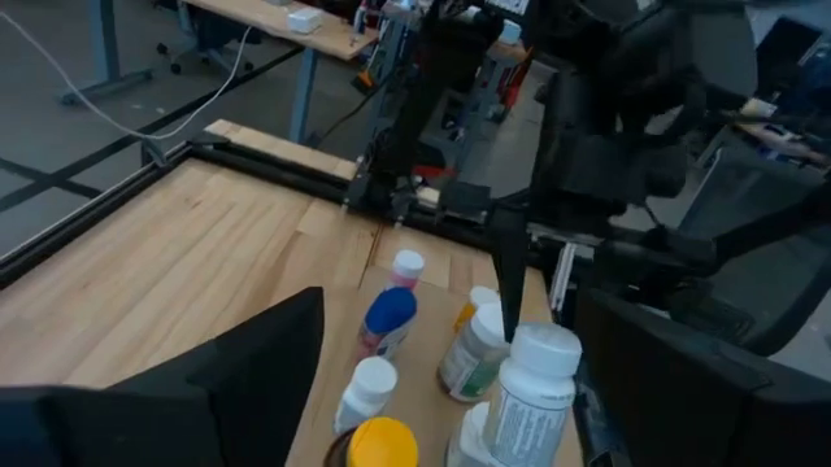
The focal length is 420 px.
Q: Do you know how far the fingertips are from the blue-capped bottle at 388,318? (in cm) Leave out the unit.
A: 35.5
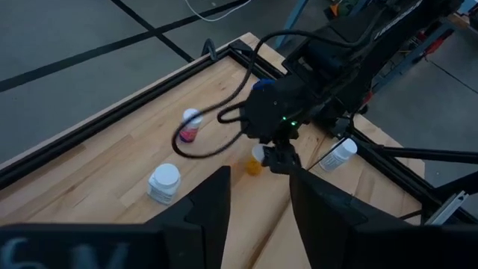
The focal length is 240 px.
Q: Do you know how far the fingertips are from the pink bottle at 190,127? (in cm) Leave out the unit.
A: 39.9
